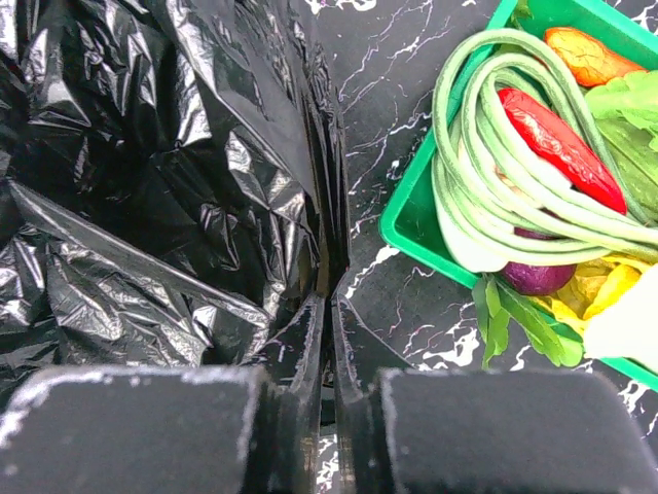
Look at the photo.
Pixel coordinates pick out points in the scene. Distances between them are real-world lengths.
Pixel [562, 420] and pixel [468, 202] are 29 cm apart.
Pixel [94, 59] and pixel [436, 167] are 24 cm apart.
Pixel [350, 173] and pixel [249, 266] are 26 cm apart.
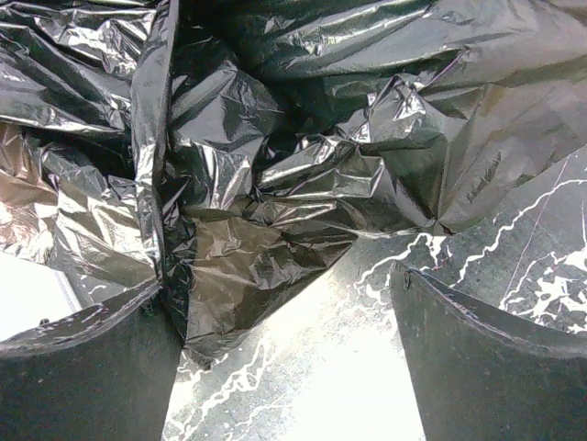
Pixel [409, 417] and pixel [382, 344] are 7 cm apart.
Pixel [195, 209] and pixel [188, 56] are 6 cm apart.
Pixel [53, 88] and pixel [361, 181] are 13 cm apart.
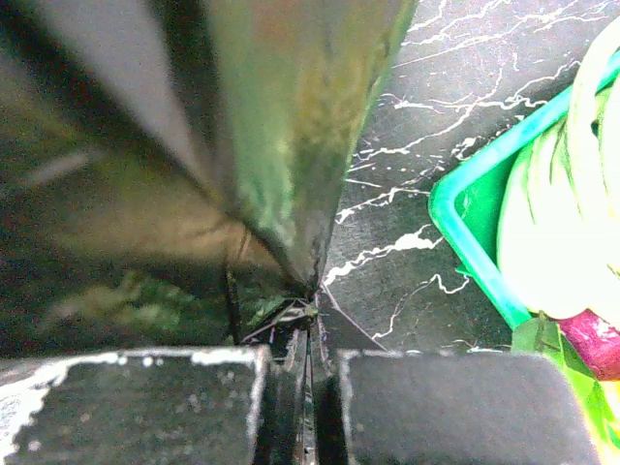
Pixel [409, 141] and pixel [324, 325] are 22 cm apart.
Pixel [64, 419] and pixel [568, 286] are 24 cm apart.
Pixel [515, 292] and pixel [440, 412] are 22 cm apart.
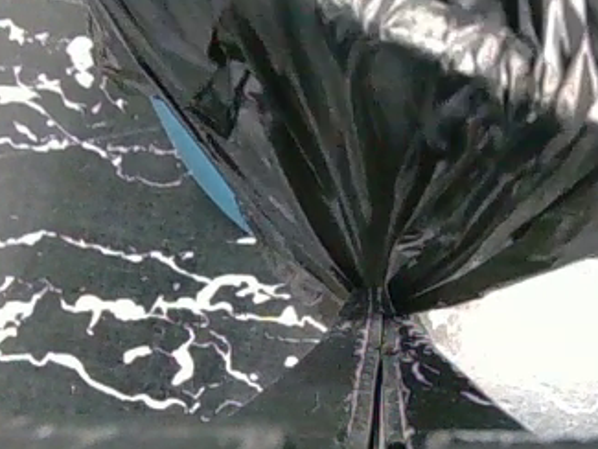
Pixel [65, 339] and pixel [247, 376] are 8 cm apart.
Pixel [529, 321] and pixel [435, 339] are 5 cm apart.
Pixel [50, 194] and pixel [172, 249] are 6 cm apart.
